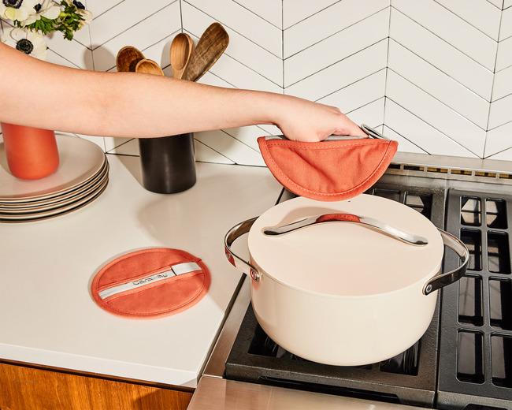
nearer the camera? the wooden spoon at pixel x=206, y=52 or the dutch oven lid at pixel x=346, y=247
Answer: The dutch oven lid is the nearer one.
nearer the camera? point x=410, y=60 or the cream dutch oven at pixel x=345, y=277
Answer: The cream dutch oven at pixel x=345, y=277 is the nearer one.
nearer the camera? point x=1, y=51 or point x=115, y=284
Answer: Point x=1, y=51 is the nearer one.
